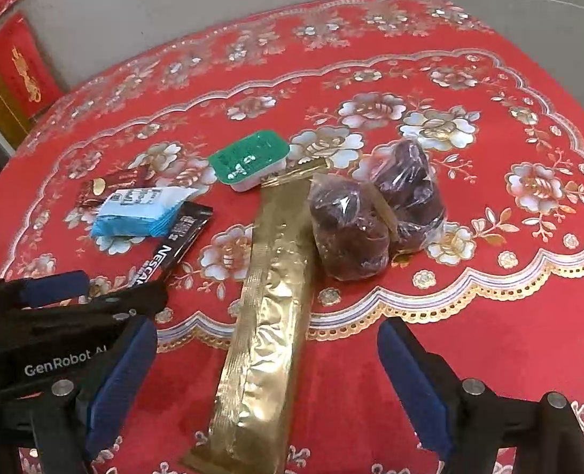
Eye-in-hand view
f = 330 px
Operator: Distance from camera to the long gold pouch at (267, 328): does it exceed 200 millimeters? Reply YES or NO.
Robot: NO
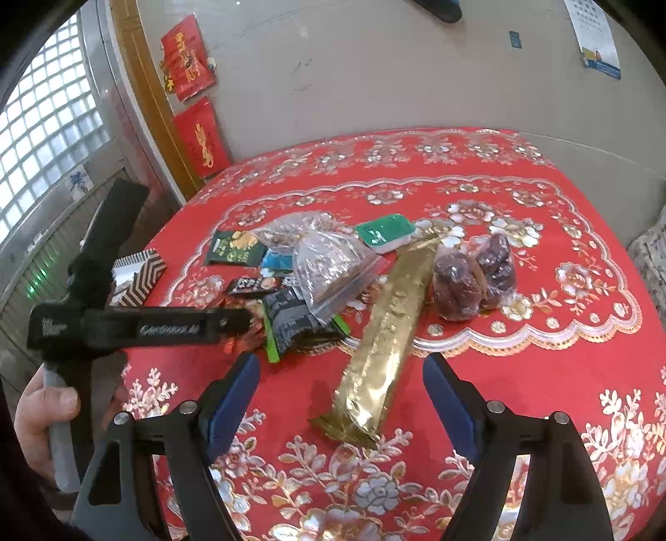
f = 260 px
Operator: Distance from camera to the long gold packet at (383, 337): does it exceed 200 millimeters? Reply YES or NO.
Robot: NO
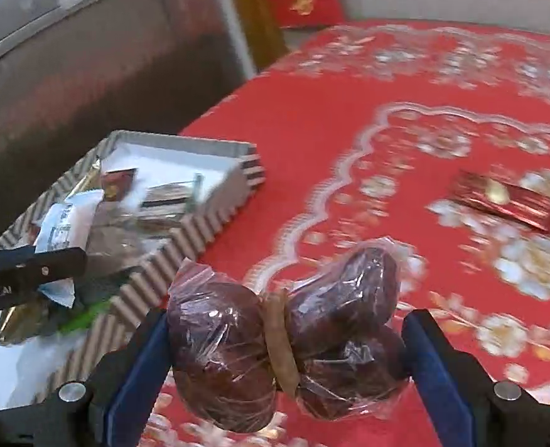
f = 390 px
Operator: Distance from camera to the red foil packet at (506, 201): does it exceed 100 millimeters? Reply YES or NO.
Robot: YES
